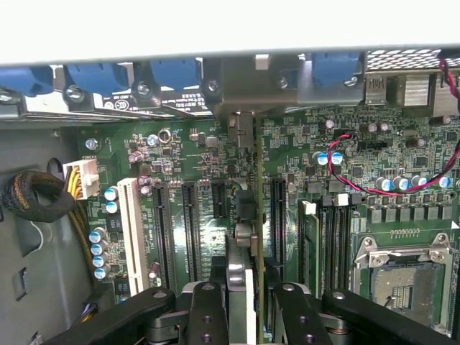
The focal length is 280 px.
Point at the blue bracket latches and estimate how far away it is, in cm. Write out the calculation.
Pixel: (172, 71)
Edges: (154, 76), (198, 73)
Apparent size = sqrt((198 - 154)^2 + (76 - 73)^2) = 44 px
Actual size ≈ 1.1 cm
Distance from the camera = focal length * actual size / apparent size = 280 * 1.1 / 44 = 7.0 cm
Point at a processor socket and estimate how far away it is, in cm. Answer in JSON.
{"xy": [403, 277], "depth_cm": 21.2}
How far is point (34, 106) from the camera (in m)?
0.087
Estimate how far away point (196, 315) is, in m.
0.084
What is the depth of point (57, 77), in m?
0.078
